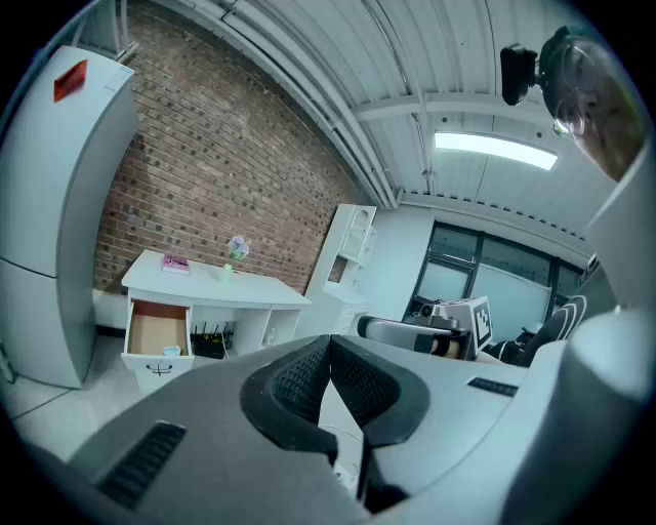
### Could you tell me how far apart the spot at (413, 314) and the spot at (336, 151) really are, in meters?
3.08

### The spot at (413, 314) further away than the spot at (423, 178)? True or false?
true

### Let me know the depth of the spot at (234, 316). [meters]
1.33

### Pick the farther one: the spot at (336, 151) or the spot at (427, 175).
spot at (336, 151)

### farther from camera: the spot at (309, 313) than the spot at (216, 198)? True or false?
true

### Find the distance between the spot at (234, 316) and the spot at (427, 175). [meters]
2.76

